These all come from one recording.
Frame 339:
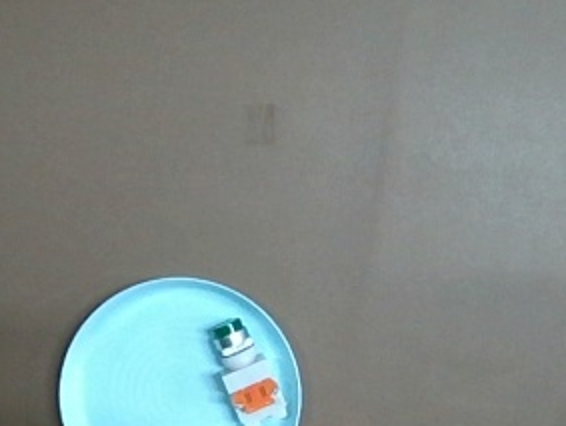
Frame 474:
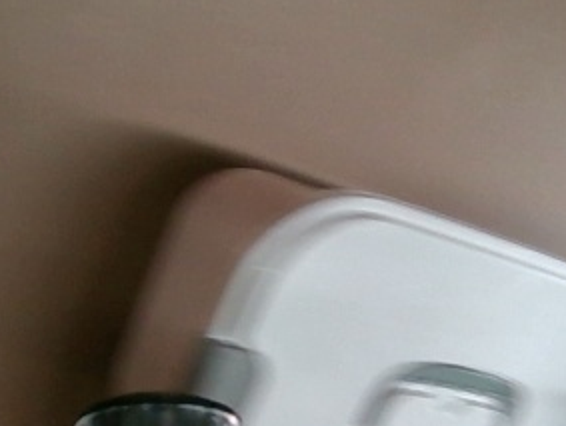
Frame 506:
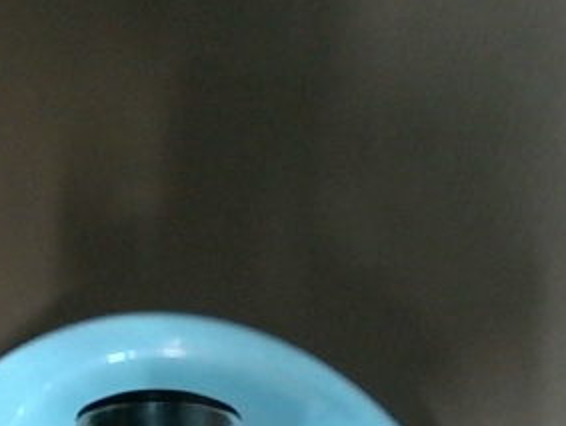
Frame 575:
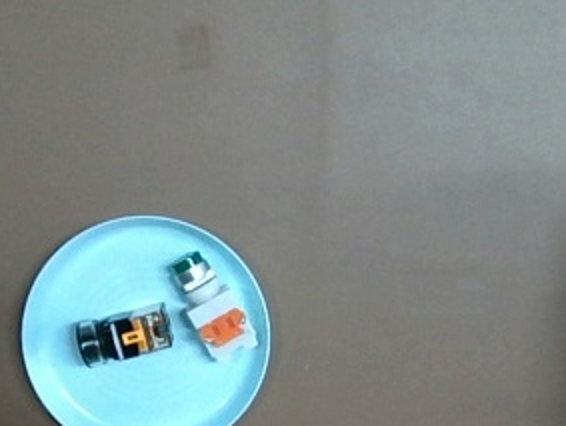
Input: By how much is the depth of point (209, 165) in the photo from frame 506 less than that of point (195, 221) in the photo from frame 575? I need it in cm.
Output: 34.5 cm.
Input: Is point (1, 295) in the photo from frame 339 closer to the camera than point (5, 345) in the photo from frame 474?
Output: No.
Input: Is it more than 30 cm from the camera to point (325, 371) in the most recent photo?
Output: Yes.
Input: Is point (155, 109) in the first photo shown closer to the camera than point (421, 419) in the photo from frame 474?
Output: No.
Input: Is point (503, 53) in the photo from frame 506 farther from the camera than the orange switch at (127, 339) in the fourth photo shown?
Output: No.
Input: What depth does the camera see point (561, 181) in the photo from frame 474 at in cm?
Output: Around 66.0 cm.
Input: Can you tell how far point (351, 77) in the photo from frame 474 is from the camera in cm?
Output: Around 53.0 cm.
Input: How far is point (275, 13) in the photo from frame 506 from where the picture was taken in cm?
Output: Around 23.7 cm.
